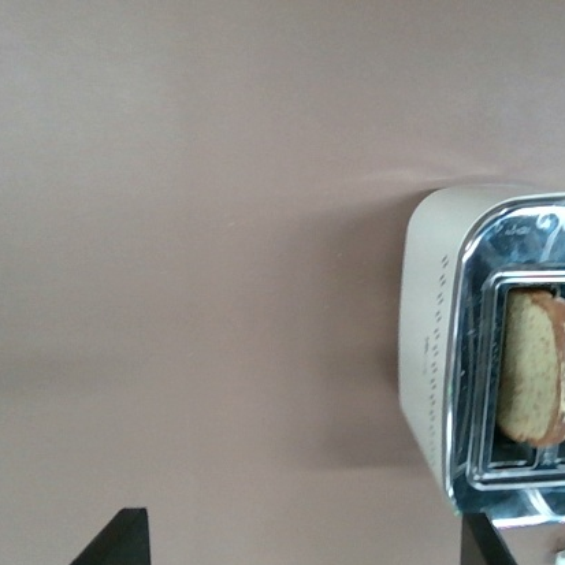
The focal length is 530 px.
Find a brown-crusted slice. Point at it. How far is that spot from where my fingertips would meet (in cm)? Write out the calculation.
Where the fingertips would meet: at (310, 523), depth ≈ 16.4 cm
Brown-crusted slice: at (536, 367), depth ≈ 35.3 cm
Ahead = object depth - fingertip depth = 35.3 - 16.4 = 18.9 cm
Right of the fingertips ≈ 13.9 cm
Down from the fingertips ≈ -3.5 cm
Straight-line distance = sqrt(ahead^2 + right^2 + down^2) = sqrt(18.9^2 + 13.9^2 + (-3.5)^2) = 23.7 cm
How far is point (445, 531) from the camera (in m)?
0.62
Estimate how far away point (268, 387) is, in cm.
54.1
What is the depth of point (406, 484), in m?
0.59
